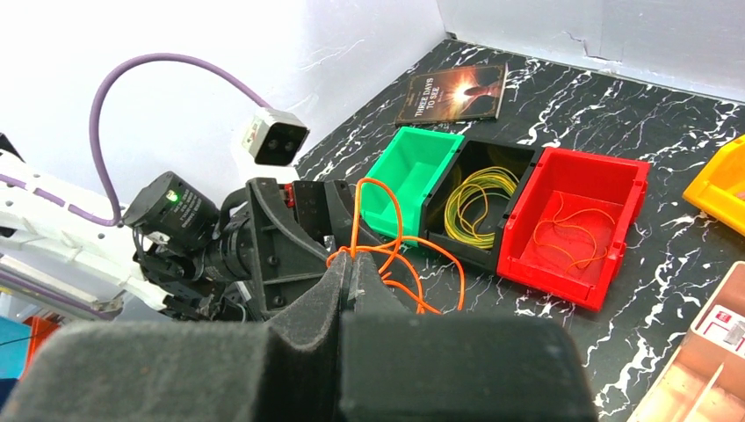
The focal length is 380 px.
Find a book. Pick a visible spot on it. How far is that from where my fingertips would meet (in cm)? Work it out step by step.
Where the fingertips would meet: pixel (353, 260), depth ≈ 14.9 cm
Book: pixel (453, 94), depth ≈ 77.1 cm
Ahead = object depth − fingertip depth = 77.1 − 14.9 = 62.2 cm
Right of the fingertips ≈ 17.1 cm
Down from the fingertips ≈ -26.2 cm
Straight-line distance = √(ahead² + right² + down²) = √(62.2² + 17.1² + (-26.2)²) = 69.6 cm
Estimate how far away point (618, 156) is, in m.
0.553
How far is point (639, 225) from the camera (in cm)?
48.1
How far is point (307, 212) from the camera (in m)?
0.316
